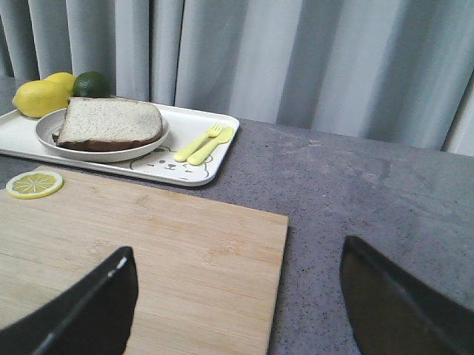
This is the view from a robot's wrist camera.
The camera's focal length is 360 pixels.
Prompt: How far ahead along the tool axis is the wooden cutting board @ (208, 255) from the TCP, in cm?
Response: 20.7

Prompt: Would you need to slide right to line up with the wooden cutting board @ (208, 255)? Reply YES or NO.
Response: NO

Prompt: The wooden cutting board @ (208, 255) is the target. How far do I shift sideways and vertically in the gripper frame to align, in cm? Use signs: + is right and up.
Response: (-3.0, -13.4)

